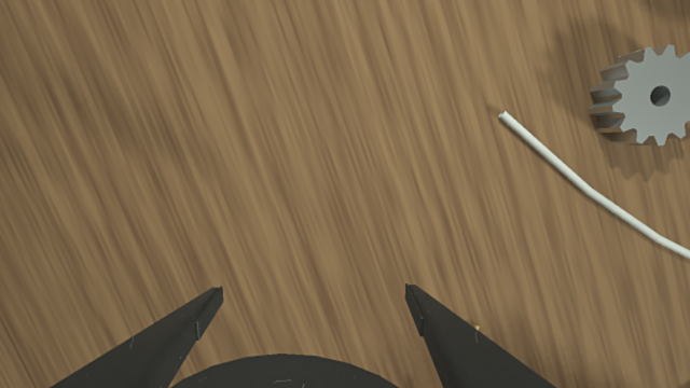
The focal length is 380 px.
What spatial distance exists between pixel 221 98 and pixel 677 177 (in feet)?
0.906

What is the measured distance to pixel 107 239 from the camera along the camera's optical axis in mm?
225

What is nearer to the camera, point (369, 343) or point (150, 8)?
point (150, 8)

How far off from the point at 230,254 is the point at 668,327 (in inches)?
11.08

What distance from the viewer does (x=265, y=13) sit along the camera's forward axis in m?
0.212

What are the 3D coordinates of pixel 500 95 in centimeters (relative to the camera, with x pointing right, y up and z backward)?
(9.0, 5.7, -22.3)

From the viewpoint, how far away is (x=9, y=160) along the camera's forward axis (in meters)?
0.216

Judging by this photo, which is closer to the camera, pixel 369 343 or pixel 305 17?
pixel 305 17

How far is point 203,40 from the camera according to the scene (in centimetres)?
21.2

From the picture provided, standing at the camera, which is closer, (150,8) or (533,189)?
(150,8)

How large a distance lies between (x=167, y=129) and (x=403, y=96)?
136 mm

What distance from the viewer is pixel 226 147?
22.0cm

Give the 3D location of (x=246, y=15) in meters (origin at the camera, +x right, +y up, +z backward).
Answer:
(-0.054, 0.098, -0.211)

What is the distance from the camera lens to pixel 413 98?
221 millimetres

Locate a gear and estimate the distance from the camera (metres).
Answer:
(633, 97), 0.206 metres

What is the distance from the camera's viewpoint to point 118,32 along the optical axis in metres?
0.210

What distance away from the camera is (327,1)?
0.212 metres
